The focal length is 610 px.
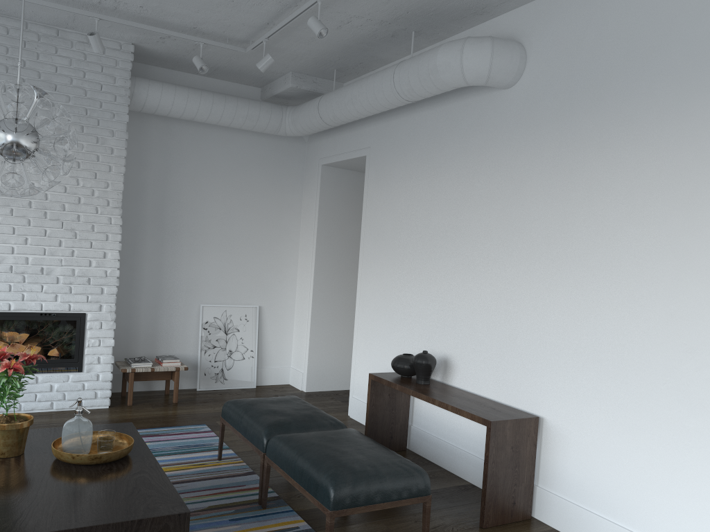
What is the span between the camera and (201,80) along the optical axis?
628 cm

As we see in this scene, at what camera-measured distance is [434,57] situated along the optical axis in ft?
13.6

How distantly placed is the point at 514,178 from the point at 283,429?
2172 mm

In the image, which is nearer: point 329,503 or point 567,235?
point 329,503

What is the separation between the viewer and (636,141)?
326 cm

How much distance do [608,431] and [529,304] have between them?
2.93 feet

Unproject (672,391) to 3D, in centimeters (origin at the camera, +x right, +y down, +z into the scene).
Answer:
(156, 61, 301)

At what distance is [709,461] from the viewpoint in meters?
2.84

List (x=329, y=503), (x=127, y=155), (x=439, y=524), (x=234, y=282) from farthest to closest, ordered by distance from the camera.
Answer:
(x=234, y=282) > (x=127, y=155) > (x=439, y=524) > (x=329, y=503)

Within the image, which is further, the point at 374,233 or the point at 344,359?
the point at 344,359

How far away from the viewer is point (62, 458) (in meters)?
2.93

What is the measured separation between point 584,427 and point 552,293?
79cm

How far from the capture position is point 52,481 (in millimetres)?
2741

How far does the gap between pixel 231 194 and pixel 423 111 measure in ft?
8.09

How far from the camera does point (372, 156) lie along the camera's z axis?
562cm

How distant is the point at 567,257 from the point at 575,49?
4.06ft

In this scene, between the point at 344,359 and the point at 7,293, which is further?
the point at 344,359

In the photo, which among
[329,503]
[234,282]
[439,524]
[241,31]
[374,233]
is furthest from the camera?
[234,282]

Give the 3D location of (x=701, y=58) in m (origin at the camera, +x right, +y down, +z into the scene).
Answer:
(1.67, -1.00, 2.97)

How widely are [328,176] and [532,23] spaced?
10.0 feet

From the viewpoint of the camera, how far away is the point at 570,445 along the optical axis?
11.6ft

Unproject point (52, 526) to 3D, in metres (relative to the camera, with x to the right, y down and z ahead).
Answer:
(-1.14, 0.98, 2.32)

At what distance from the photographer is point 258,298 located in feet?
22.0
